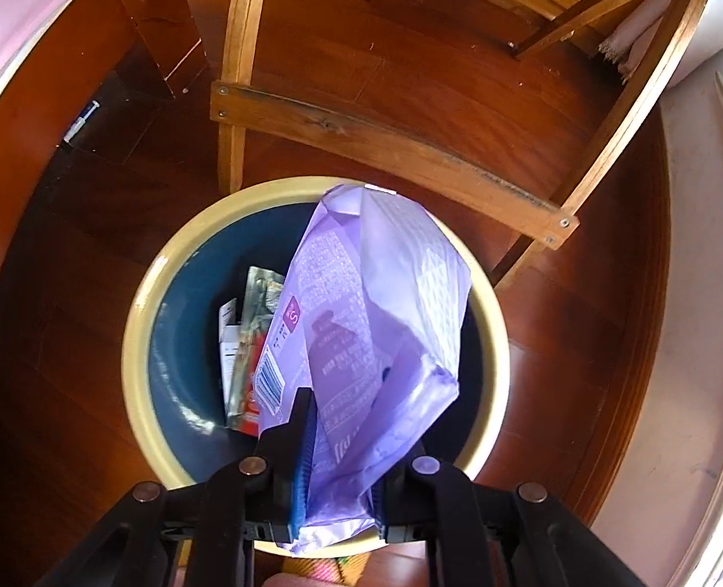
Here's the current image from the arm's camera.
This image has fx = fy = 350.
depth of the spot at (x=60, y=186)
[metres] Format: JSON -> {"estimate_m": 0.404}
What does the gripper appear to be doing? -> It seems to be putting an item into a container or taking it out.
how about the purple bag at (x=380, y=299), is it farther than 0.15 meters from the camera
Format: JSON -> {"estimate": false}
I want to know how far the spot at (x=560, y=408) is from the camera. [metres] Format: JSON -> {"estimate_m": 0.494}
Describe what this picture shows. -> A black gripper holds a crumpled purple plastic package over a round container with a cream rim and dark blue inside, on a reddish-brown wooden floor beside a piece of wooden furniture.
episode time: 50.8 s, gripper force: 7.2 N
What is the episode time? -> The episode time is 50.8 s.
What is the depth value of the bin at (x=146, y=320) (metres)? Format: JSON -> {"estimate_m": 0.190}
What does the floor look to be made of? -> It looks like it is made of wood.
